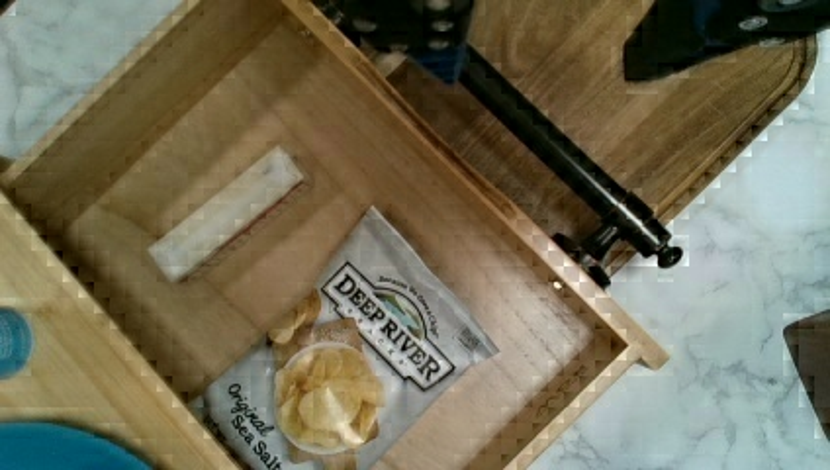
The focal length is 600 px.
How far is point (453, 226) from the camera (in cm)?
44.6
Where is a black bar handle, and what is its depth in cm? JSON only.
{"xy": [558, 155], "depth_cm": 37.8}
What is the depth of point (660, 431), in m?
0.427
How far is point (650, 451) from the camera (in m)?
0.426
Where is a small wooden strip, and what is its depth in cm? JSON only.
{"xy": [226, 210], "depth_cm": 41.2}
